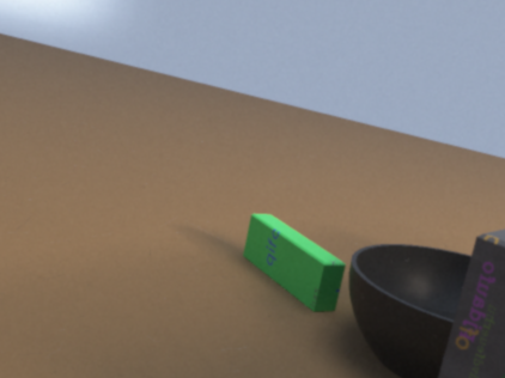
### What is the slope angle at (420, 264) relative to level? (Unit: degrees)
Approx. 79 degrees.

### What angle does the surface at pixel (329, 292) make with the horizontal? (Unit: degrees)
Approx. 90 degrees.

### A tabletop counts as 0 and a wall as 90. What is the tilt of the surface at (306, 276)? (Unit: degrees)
Approx. 90 degrees.

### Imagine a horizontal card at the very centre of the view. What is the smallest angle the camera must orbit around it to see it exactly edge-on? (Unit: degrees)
Approx. 13 degrees.

